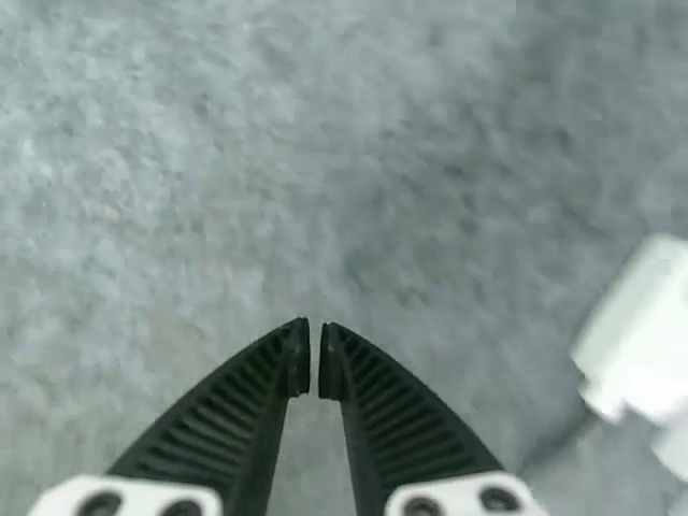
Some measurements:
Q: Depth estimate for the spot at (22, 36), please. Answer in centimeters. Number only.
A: 12.9
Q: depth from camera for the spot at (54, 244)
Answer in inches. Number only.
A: 5.7
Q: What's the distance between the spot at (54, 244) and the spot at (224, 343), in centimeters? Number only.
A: 5.8
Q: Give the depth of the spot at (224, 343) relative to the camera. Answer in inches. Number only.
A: 6.1
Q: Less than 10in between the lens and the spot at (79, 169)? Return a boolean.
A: True
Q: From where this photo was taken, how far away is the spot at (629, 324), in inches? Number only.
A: 5.8
